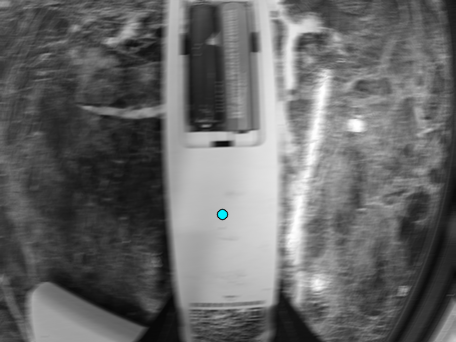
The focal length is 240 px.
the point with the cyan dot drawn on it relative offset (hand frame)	left by 0 cm, up by 5 cm, back by 0 cm
